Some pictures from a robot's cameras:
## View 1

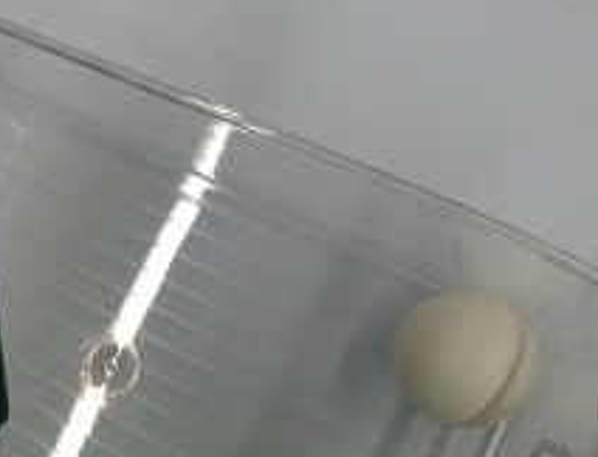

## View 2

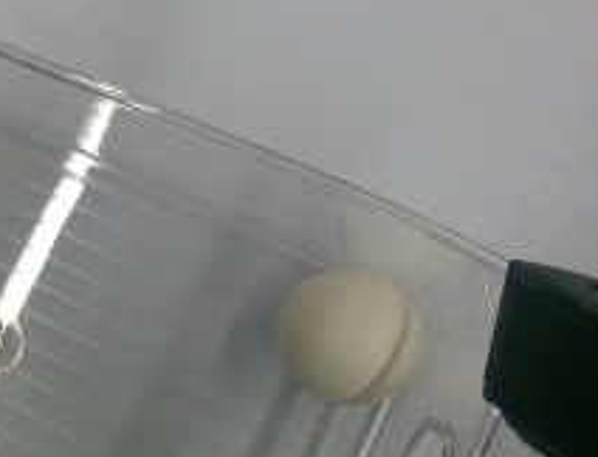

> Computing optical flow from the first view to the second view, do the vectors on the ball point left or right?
left
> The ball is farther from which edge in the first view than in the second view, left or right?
left
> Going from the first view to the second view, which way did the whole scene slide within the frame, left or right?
left
